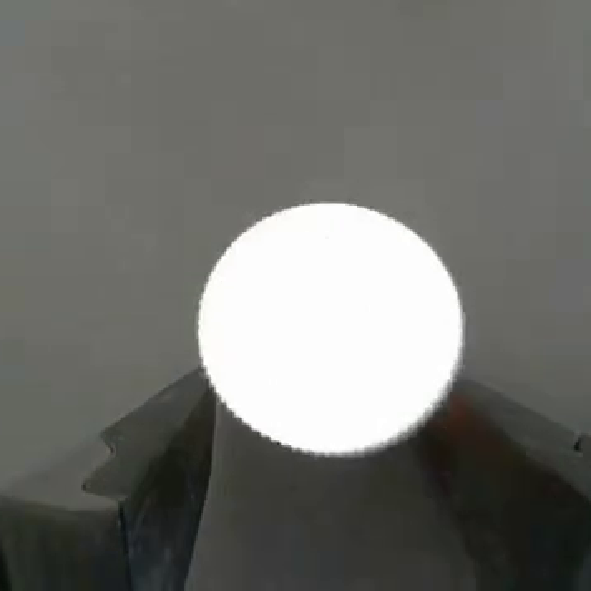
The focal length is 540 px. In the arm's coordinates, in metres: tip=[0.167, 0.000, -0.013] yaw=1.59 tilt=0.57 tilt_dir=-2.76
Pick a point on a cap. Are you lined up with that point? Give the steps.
Cap: pixel (332, 326)
Going straight down, the gripper lands at: (318, 384)
Offset right in the picture ≈ 0.006 m
Offset up in the picture ≈ 0.007 m
Picture right, in the arm's axes = (cos(yaw), sin(yaw)) = (cos(1.59), sin(1.59)) = (-0.019, 1.000)
Picture up, in the arm's axes = (-sin(yaw), cos(yaw)) = (-1.000, -0.019)
Move = offset right * picture right + offset up * picture up = 0.006 * (-0.019, 1.000) + 0.007 * (-1.000, -0.019) = (-0.007, 0.006) m
Target = tip + move = (0.167, 0.000) + (-0.007, 0.006) = (0.160, 0.006) m
Distance to move = sqrt((-0.007)^2 + 0.006^2) = 0.009 m
Lined up (within 0.02 m)? 0.009 < 0.02, so yes
